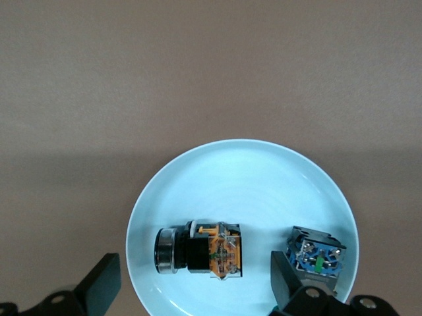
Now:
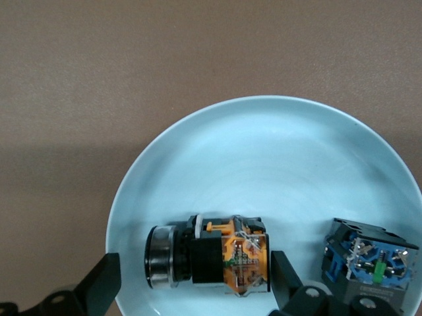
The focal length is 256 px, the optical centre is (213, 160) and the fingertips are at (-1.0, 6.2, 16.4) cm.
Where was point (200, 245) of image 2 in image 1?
[193, 242]
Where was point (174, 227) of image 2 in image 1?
[175, 229]
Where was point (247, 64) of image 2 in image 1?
[231, 113]
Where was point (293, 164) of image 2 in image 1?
[264, 185]
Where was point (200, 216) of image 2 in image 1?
[194, 222]
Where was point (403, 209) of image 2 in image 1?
[341, 219]
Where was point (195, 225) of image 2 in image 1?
[190, 228]
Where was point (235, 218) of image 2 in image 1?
[220, 224]
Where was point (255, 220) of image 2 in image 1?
[234, 226]
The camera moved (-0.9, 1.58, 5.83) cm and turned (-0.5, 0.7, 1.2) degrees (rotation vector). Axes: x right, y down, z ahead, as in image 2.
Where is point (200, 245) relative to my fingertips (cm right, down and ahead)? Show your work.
Same point in image 1: (193, 242)
Lens distortion: small
With the camera's turn undone = (193, 242) rotated by (0.5, -0.7, -1.2) degrees = (192, 240)
Shift in x = 192 - 200 = -8 px, too small to triangulate
Depth by eye ≈ 13.6 cm
Right of the camera = (x - centre x) × depth / focal length = (200 - 213) × 13.6 / 256 = -0.7 cm
Down from the camera = (y - centre y) × depth / focal length = (245 - 160) × 13.6 / 256 = 4.5 cm
Offset = (right, down, depth) - fingertips = (-0.7, 4.5, 13.6) - (-1.0, 6.2, 16.4) = (0.3, -1.7, -2.8) cm
Between the fingers? no
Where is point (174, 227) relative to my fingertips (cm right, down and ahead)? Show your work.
Same point in image 1: (175, 229)
Lens distortion: small
With the camera's turn undone = (175, 229) rotated by (0.5, -0.7, -1.2) degrees = (173, 228)
Shift in x = 173 - 174 = -1 px, too small to triangulate
Depth by eye ≈ 14.9 cm
Right of the camera = (x - centre x) × depth / focal length = (174 - 213) × 14.9 / 256 = -2.3 cm
Down from the camera = (y - centre y) × depth / focal length = (227 - 160) × 14.9 / 256 = 3.9 cm
Offset = (right, down, depth) - fingertips = (-2.3, 3.9, 14.9) - (-1.0, 6.2, 16.4) = (-1.3, -2.3, -1.5) cm
Between the fingers? no
